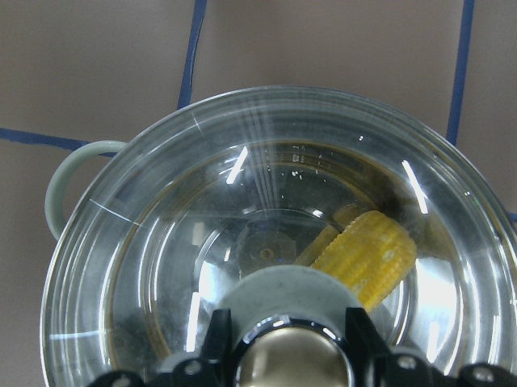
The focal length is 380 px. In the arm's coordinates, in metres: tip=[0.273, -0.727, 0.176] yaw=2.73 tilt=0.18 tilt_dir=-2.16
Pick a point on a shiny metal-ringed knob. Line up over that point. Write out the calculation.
Shiny metal-ringed knob: pixel (291, 368)
Where the gripper would land: (287, 328)
Error right in the image ≈ -0.002 m
Error up in the image ≈ -0.005 m
Image right, in the arm's axes = (cos(yaw), sin(yaw)) = (cos(2.73), sin(2.73)) = (-0.916, 0.400)
Image up, in the arm's axes = (-sin(yaw), cos(yaw)) = (-0.400, -0.916)
Move = error right · image right + error up · image up = -0.002 · (-0.916, 0.400) + (-0.005) · (-0.400, -0.916) = (0.004, 0.004) m
Goal = tip + move = (0.273, -0.727) + (0.004, 0.004) = (0.277, -0.723) m
Distance to move = √(0.004² + 0.004²) = 0.006 m
Lined up before moving (within 0.02 m)? 0.006 < 0.02, so yes
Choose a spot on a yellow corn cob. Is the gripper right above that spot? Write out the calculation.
Yellow corn cob: pixel (368, 254)
Where the gripper would land: (287, 328)
Error right in the image ≈ 0.060 m
Error up in the image ≈ 0.023 m
Image right, in the arm's axes = (cos(yaw), sin(yaw)) = (cos(2.73), sin(2.73)) = (-0.916, 0.400)
Image up, in the arm's axes = (-sin(yaw), cos(yaw)) = (-0.400, -0.916)
Move = error right · image right + error up · image up = 0.060 · (-0.916, 0.400) + 0.023 · (-0.400, -0.916) = (-0.064, 0.003) m
Goal = tip + move = (0.273, -0.727) + (-0.064, 0.003) = (0.209, -0.724) m
Distance to move = √((-0.064)² + 0.003²) = 0.064 m
Lined up (within 0.02 m)? 0.064 ≥ 0.02, so no
